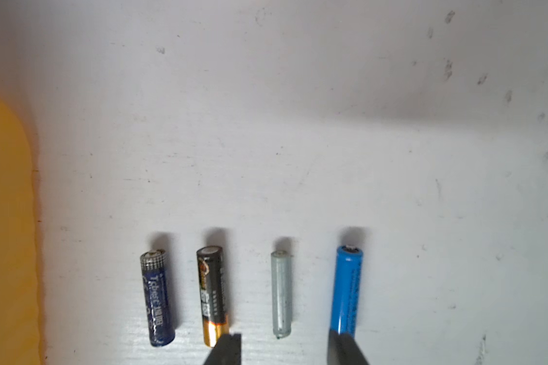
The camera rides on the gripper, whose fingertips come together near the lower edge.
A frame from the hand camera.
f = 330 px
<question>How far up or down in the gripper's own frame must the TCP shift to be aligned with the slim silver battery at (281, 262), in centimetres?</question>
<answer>down 3.4 centimetres</answer>
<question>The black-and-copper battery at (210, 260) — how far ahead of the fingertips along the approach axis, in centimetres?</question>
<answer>7.0 centimetres</answer>
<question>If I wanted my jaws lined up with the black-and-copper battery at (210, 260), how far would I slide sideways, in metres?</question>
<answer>left 0.037 metres</answer>
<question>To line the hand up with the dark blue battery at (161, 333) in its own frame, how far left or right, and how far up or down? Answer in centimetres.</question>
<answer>left 6.5 centimetres; down 6.9 centimetres</answer>
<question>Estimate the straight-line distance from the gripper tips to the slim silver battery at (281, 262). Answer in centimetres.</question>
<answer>8.1 centimetres</answer>
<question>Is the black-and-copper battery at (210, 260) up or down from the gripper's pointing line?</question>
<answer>down</answer>
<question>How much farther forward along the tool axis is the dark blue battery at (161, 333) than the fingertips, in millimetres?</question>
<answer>58 millimetres</answer>
